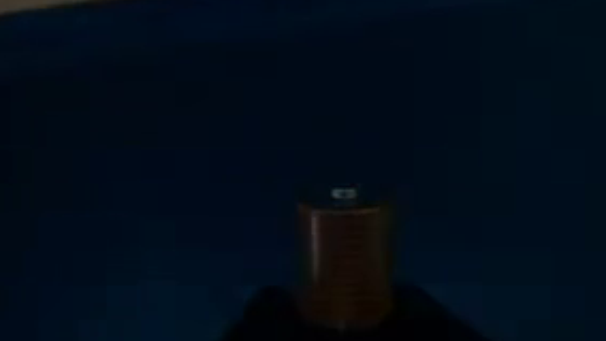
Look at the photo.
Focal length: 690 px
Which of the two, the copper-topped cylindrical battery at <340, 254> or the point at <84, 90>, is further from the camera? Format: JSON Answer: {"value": "point at <84, 90>"}
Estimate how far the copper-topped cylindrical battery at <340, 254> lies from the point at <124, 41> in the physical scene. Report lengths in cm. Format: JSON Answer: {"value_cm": 5.3}
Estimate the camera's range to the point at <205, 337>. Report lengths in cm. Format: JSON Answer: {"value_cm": 12.8}
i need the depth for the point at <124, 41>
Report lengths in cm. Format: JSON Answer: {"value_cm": 11.4}
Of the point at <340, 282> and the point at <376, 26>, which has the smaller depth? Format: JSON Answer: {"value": "point at <340, 282>"}
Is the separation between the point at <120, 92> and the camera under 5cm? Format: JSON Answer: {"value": false}
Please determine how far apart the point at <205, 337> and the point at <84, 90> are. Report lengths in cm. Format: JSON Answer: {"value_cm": 5.0}
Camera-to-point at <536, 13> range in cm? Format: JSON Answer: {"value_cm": 11.4}
